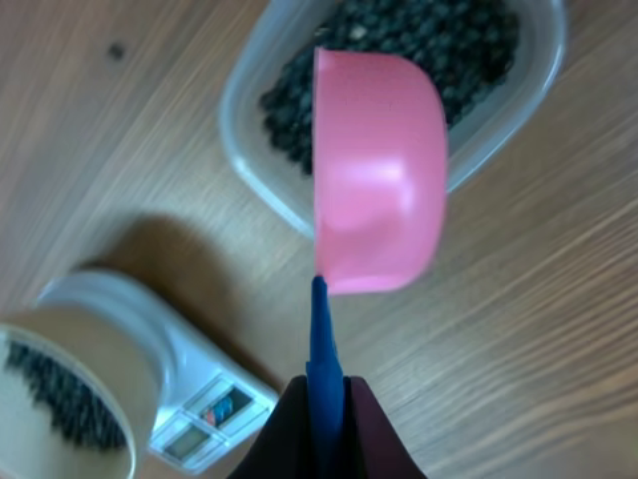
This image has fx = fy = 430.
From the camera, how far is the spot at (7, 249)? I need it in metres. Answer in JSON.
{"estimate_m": 0.40}
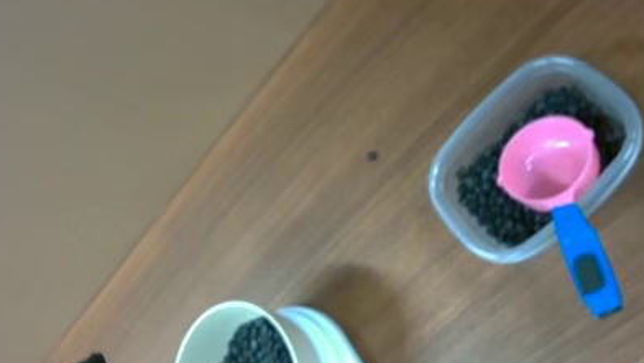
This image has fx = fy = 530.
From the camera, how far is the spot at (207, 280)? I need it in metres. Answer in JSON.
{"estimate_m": 0.69}
